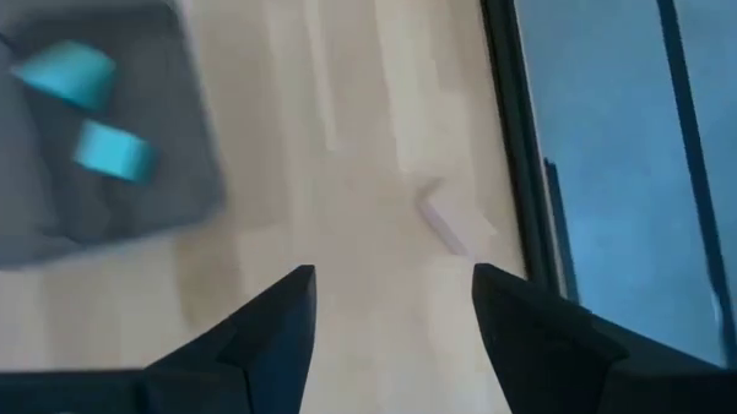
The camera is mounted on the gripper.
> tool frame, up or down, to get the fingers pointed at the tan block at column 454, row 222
down
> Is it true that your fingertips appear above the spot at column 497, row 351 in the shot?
yes
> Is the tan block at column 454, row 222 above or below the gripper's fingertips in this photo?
above
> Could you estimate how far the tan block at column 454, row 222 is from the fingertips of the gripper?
~8.8 in
